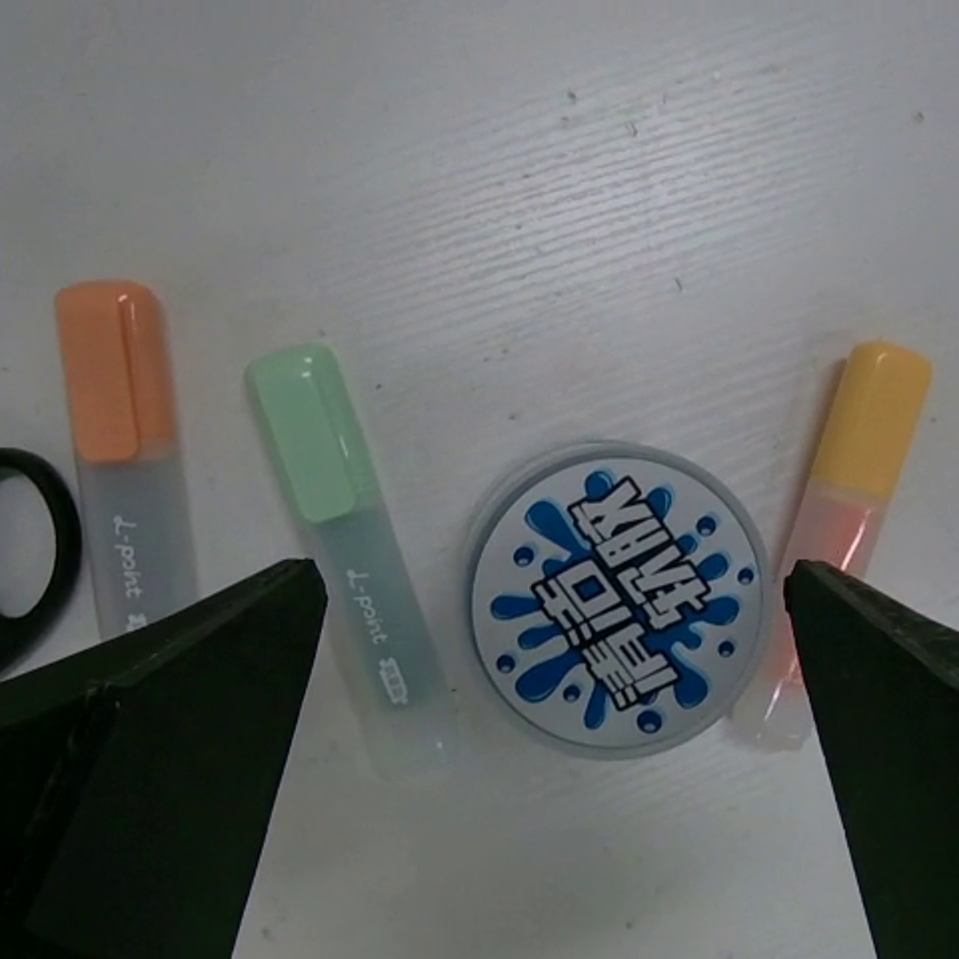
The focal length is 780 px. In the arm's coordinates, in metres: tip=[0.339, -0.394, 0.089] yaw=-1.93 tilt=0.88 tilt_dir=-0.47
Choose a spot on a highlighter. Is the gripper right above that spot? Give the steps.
Highlighter: at (320, 454)
Going straight down, the gripper lands at: (553, 574)
Gap right in the picture: about -0.054 m
Gap up in the picture: about 0.025 m
Picture right, in the arm's axes = (cos(yaw), sin(yaw)) = (cos(-1.93), sin(-1.93)) = (-0.352, -0.936)
Picture up, in the arm's axes = (-sin(yaw), cos(yaw)) = (0.936, -0.352)
Move = gap right * picture right + gap up * picture up = -0.054 * (-0.352, -0.936) + 0.025 * (0.936, -0.352) = (0.042, 0.042) m
Goal = tip + move = (0.339, -0.394) + (0.042, 0.042) = (0.381, -0.352) m
Distance to move = sqrt(0.042^2 + 0.042^2) = 0.059 m
Lined up (within 0.02 m)? 0.059 >= 0.02, so no
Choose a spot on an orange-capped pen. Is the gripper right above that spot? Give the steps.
Orange-capped pen: at (114, 354)
Going straight down, the gripper lands at: (553, 574)
Gap right in the picture: about -0.104 m
Gap up in the picture: about 0.051 m
Picture right, in the arm's axes = (cos(yaw), sin(yaw)) = (cos(-1.93), sin(-1.93)) = (-0.352, -0.936)
Picture up, in the arm's axes = (-sin(yaw), cos(yaw)) = (0.936, -0.352)
Move = gap right * picture right + gap up * picture up = -0.104 * (-0.352, -0.936) + 0.051 * (0.936, -0.352) = (0.084, 0.079) m
Goal = tip + move = (0.339, -0.394) + (0.084, 0.079) = (0.423, -0.315) m
Distance to move = sqrt(0.084^2 + 0.079^2) = 0.115 m
Lined up (within 0.02 m)? 0.115 >= 0.02, so no
